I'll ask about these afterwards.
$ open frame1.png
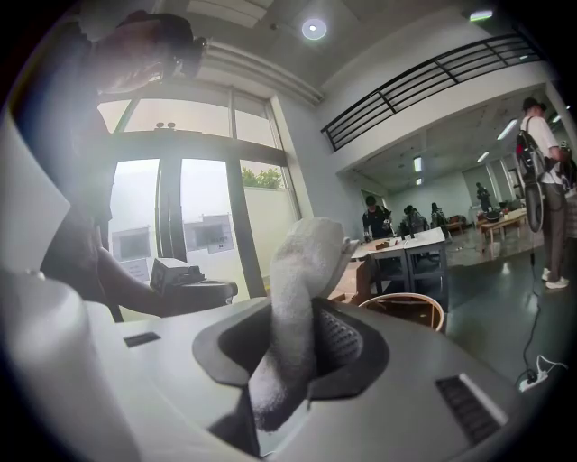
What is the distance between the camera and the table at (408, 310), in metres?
around 1.05 metres
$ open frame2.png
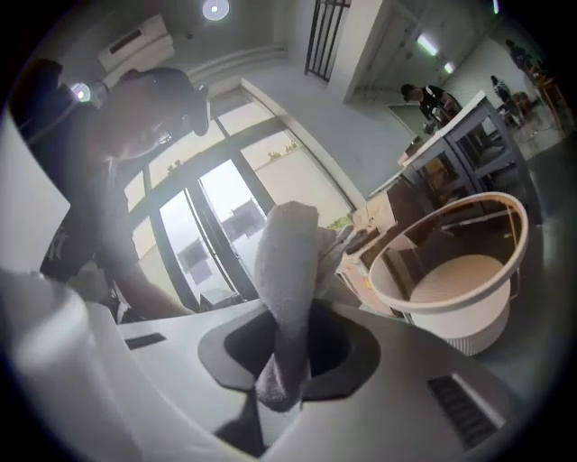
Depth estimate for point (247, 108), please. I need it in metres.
around 2.18 metres
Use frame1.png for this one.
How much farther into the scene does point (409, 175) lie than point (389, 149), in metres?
around 1.32 metres
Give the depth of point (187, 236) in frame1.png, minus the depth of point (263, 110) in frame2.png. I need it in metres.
-0.92 metres
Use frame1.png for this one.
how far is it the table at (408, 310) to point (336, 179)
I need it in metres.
around 2.70 metres
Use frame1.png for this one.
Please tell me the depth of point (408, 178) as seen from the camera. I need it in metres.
around 4.24 metres
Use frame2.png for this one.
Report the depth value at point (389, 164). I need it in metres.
around 1.69 metres
